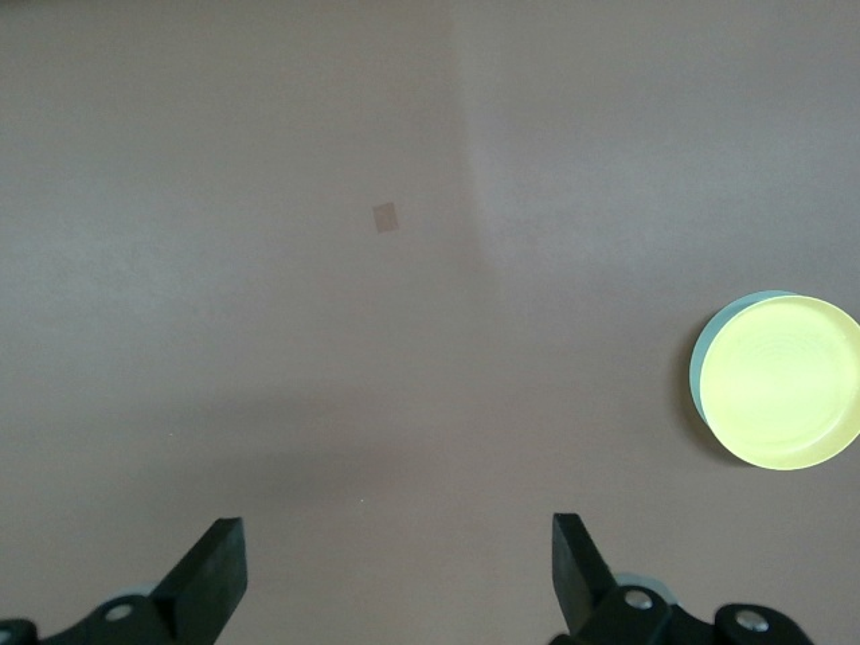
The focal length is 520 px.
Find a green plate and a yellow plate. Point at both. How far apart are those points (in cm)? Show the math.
Green plate: at (712, 356), depth ≈ 56.8 cm
Yellow plate: at (782, 382), depth ≈ 56.8 cm
Gap in the image plane ≈ 8.3 cm
Depth gap = 56.8 − 56.8 = 0.0 cm
Total distance = √(gap in the image plane² + depth gap²) = √(8.3² + 0.0²) = 8.3 cm
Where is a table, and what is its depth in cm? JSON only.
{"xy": [399, 565], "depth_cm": 59.2}
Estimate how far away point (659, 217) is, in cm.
56.4
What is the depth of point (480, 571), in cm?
59.1
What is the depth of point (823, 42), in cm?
55.0
